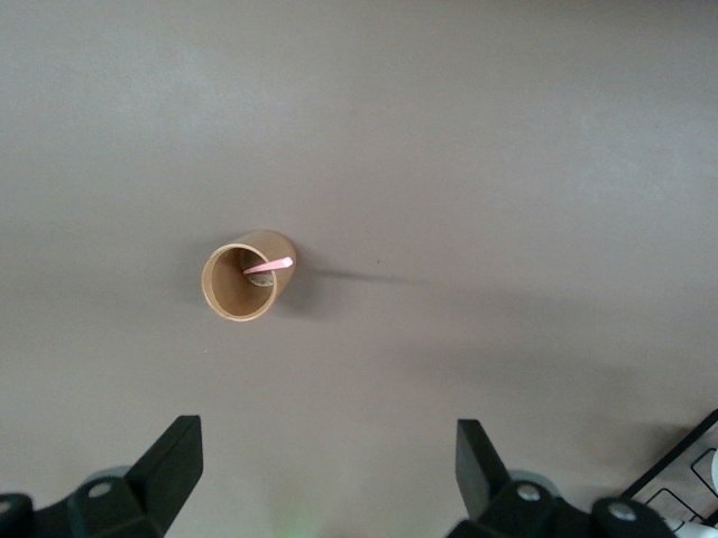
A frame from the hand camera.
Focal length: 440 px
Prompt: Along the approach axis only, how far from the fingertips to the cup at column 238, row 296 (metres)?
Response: 0.341 m

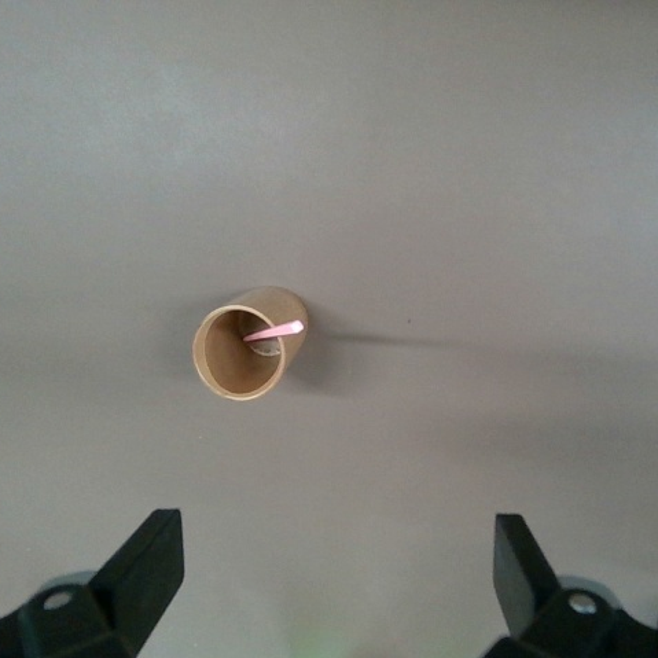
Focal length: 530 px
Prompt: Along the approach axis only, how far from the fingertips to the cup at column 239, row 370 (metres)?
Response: 0.335 m

